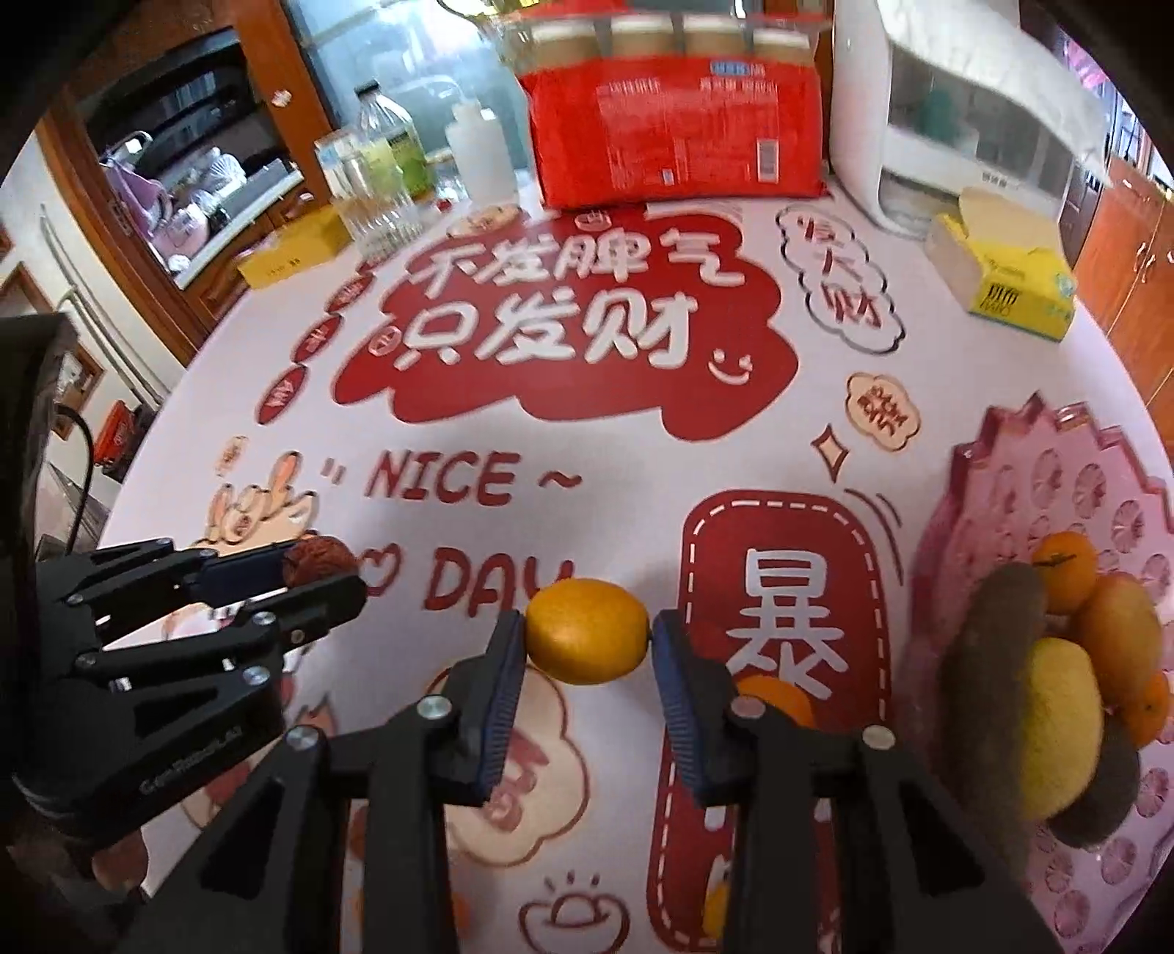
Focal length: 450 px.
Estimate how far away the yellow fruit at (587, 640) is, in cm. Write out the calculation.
Real size ~ 2.9 cm
Opposite edges: (587, 579), (587, 684)
Apparent size = 684 - 579 = 105 px
Depth = focal length * real size / apparent size = 450 * 2.9 / 105 = 12.4 cm
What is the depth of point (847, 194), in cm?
34.4
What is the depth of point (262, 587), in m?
0.139
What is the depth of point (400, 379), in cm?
27.9
